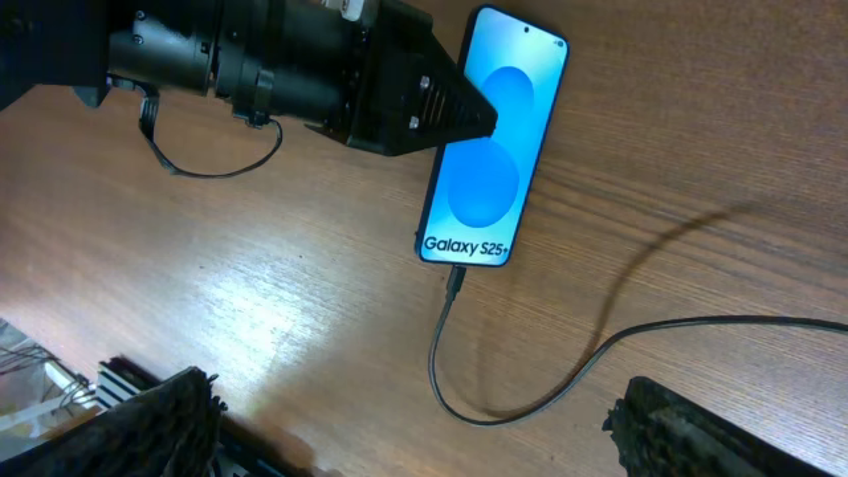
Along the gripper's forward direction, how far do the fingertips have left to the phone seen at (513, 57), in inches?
It's 8.4 inches.
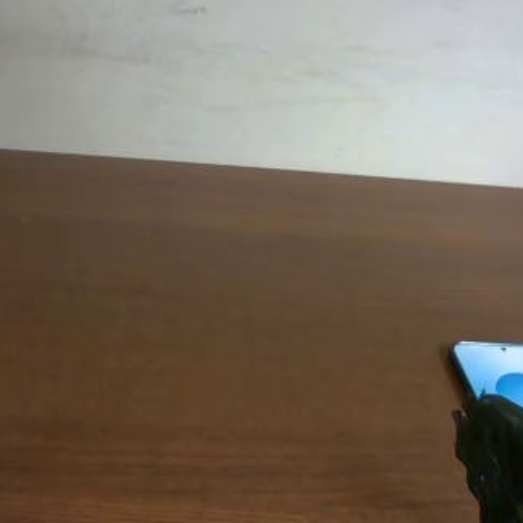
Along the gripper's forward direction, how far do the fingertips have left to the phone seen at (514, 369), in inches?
It's 8.0 inches.
